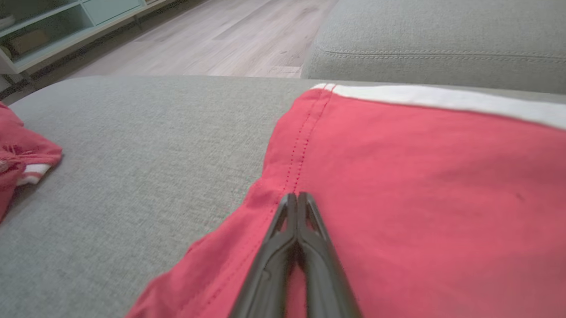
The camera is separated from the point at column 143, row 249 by 117 mm.
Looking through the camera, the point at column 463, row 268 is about 78 mm away.
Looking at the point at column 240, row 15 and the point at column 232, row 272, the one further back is the point at column 240, row 15.
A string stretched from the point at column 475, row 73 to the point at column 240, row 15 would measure 1898 mm.
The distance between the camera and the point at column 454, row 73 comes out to 318 mm.
